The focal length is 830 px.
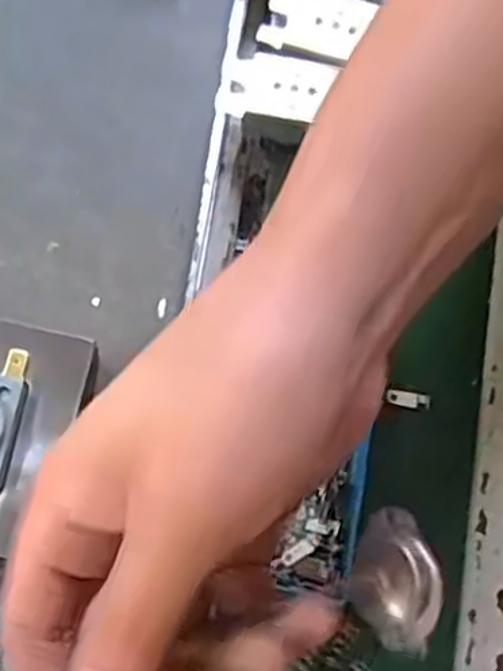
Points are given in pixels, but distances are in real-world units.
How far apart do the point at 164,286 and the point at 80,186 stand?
5.3 cm

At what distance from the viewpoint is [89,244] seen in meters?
0.323

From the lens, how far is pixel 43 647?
0.656 feet

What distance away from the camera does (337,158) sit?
200mm

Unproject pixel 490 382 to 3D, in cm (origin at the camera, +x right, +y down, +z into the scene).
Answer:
(9.6, 2.2, 36.1)

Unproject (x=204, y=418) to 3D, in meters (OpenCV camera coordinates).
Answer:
(-0.011, 0.019, 0.188)

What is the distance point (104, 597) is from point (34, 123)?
0.215 m

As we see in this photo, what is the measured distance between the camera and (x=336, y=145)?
0.200m

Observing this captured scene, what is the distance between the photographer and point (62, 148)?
1.098ft

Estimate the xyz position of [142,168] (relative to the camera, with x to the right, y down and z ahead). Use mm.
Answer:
(-45, -65, 338)

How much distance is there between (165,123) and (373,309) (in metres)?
0.172

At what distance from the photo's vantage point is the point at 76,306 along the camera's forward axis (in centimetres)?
31.4

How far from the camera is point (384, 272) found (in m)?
0.207

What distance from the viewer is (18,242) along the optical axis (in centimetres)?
31.9

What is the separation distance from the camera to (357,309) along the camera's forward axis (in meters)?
0.203

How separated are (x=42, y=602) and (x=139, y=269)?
0.154m

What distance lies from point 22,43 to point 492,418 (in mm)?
246
